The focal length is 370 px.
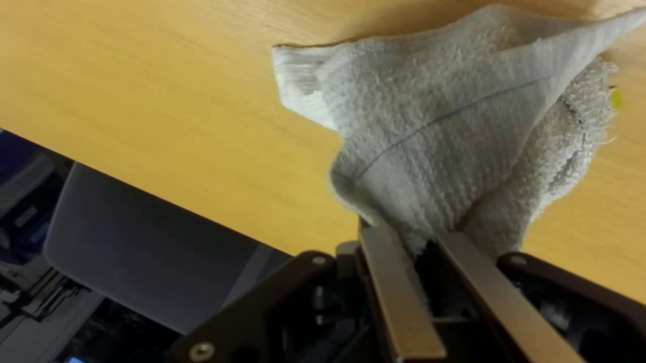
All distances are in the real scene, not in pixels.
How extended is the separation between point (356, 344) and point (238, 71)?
329 mm

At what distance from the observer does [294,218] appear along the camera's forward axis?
0.529 m

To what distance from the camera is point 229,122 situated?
0.429 meters

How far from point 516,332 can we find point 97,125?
62.2 cm

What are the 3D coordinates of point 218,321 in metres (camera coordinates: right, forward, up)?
(-0.025, 0.087, -0.033)

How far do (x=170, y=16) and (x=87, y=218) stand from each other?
50.6 centimetres

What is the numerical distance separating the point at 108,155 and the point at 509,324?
0.669 meters

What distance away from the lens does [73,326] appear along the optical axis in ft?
16.056

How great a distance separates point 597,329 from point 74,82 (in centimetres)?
59.6

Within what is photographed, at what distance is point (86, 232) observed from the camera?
0.691 metres

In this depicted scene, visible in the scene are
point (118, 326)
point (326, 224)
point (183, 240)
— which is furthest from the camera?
point (118, 326)

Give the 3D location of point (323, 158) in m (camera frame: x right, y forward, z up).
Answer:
(-0.001, 0.410, 0.028)

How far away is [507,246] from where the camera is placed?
0.453ft

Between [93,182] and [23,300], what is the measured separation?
4804 millimetres

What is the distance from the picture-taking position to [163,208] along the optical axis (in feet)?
2.362

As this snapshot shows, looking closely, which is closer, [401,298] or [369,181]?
[401,298]

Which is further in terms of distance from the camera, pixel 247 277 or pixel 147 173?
pixel 247 277

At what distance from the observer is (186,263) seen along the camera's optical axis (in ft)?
2.371

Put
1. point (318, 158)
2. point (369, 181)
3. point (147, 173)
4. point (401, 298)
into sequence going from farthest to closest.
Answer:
point (147, 173), point (318, 158), point (369, 181), point (401, 298)

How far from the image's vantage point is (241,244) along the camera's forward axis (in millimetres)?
758

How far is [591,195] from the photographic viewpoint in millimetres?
311

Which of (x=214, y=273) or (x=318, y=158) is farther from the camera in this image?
(x=214, y=273)

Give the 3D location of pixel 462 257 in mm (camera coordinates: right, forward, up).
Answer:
(43, 115, -23)
